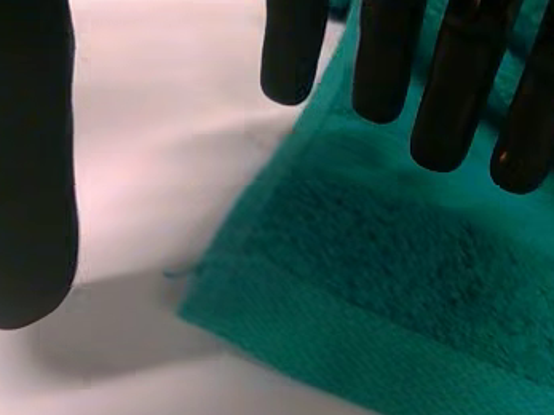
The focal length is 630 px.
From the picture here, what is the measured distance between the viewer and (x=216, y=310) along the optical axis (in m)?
0.16

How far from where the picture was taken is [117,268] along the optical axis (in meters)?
0.17

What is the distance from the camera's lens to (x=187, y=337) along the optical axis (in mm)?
157

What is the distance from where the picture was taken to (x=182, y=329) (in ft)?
0.52

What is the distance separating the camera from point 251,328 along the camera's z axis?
0.16 meters

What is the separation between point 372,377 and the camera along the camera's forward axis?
6.17 inches
